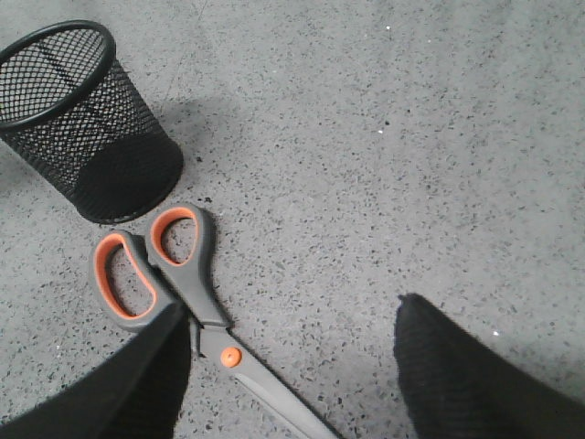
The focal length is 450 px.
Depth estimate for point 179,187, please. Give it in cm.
31.0 centimeters
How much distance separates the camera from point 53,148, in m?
0.243 meters
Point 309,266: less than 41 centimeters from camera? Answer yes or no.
yes
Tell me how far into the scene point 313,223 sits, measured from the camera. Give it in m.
0.268 meters
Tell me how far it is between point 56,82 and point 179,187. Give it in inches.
3.9 inches
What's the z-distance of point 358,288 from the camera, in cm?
23.8 centimeters
